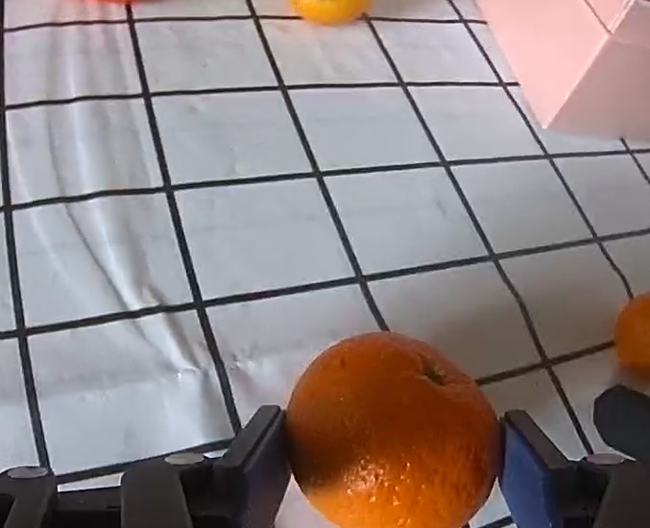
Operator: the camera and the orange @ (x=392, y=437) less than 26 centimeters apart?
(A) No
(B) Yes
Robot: (B) Yes
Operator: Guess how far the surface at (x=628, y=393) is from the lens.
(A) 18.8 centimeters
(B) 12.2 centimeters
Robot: (A) 18.8 centimeters
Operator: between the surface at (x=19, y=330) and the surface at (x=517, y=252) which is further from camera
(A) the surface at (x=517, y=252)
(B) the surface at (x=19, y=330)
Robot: (A) the surface at (x=517, y=252)
